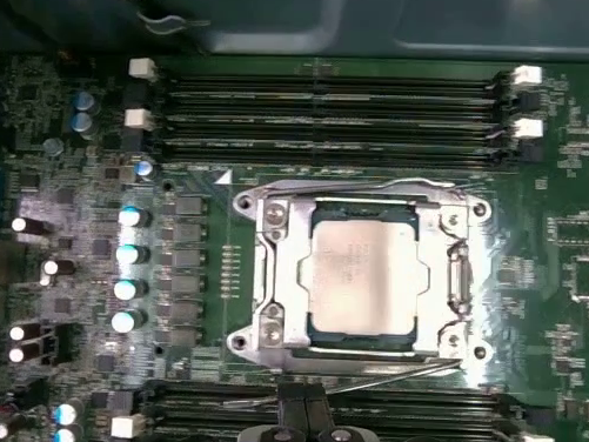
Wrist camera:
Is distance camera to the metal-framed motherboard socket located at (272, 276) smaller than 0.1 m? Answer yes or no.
no

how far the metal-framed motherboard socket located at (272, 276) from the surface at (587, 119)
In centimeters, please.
14 cm

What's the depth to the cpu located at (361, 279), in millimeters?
179 mm

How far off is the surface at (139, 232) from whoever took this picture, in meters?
0.19 m

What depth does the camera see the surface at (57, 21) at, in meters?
0.17 m

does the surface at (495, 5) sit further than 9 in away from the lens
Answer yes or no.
no

